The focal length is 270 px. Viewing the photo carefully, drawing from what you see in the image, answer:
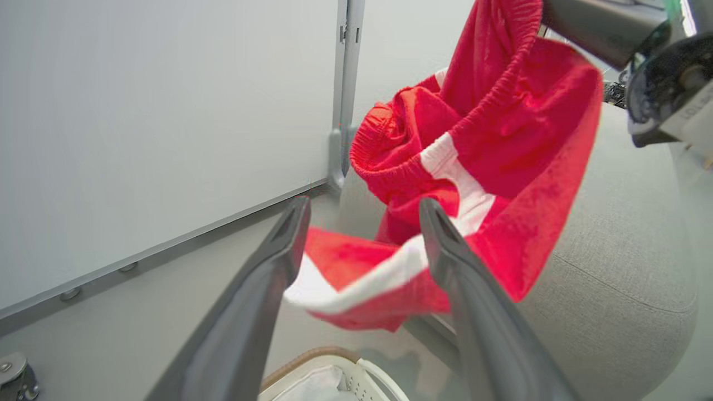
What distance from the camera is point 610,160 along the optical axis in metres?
0.50

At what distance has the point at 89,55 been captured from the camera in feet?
1.21

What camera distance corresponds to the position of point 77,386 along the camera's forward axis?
415mm

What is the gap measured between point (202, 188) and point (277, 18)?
0.39m

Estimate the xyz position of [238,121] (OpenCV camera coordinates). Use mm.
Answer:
(-256, -151, 581)

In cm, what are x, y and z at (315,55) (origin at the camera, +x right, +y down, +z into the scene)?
(-9.7, -32.2, 63.7)

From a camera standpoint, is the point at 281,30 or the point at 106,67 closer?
the point at 106,67

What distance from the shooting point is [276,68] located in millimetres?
583

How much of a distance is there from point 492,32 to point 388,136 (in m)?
0.08

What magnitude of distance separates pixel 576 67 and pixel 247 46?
55.4 cm

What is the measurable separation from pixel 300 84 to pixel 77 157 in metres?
0.44

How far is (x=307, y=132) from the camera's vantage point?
0.73 metres

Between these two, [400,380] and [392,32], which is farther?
[392,32]

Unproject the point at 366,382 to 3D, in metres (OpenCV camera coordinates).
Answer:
(0.013, 0.271, 0.375)

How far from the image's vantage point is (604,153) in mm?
521

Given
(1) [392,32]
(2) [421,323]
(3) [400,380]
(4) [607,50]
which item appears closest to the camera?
(4) [607,50]

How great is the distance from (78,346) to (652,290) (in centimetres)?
89.7

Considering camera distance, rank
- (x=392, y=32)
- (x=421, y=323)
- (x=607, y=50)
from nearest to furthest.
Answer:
1. (x=607, y=50)
2. (x=421, y=323)
3. (x=392, y=32)

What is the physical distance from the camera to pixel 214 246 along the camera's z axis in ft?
2.28

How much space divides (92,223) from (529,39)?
0.68 m

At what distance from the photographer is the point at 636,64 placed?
11.9cm

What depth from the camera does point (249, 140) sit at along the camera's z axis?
621 mm
